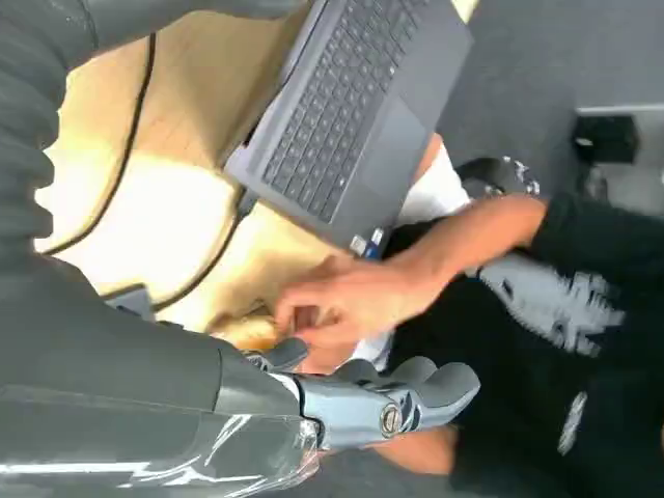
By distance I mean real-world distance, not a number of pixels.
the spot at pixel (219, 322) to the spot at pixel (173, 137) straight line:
19.3 cm.
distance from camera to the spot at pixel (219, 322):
48.4 cm.
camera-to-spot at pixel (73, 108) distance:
36.5 cm.
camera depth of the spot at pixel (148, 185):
41.4 cm.
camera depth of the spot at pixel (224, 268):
47.7 cm.
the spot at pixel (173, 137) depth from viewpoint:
42.0 cm.
